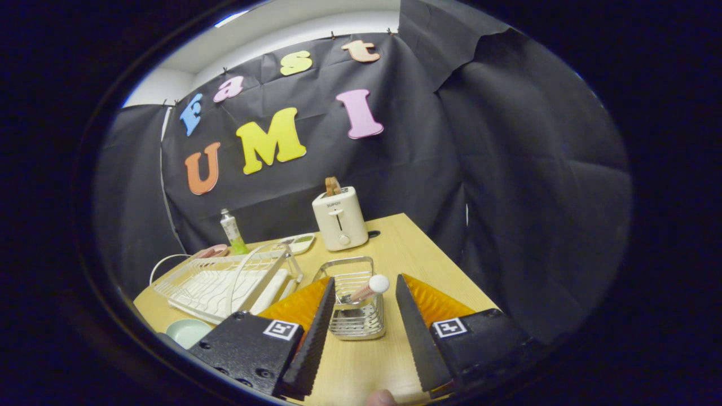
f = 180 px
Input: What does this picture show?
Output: It shows a gripper above a tabletop with kitchen items, in front of a black cloth backdrop with colourful letters.
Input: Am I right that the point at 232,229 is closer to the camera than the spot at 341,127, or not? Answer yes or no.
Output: Yes.
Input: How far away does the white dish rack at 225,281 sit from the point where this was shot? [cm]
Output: Approx. 30.7 cm.
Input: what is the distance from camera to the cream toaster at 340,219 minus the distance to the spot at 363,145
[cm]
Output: Approx. -31.4 cm.
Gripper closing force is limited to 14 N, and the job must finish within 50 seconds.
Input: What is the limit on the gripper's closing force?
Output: 14 N
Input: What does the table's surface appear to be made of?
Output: Light-coloured wood
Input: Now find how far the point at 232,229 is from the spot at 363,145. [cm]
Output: Approx. 66.4 cm.
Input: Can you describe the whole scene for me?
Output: A two-jawed gripper reaches over a light wooden table holding a metal wire basket, a white rack, a toaster and a bottle. Black cloth hangs behind the table, with colourful cut-out letters fixed to it. The view is a round, wide-angle one with dark edges.
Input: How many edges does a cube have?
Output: A cube has twelve edges.
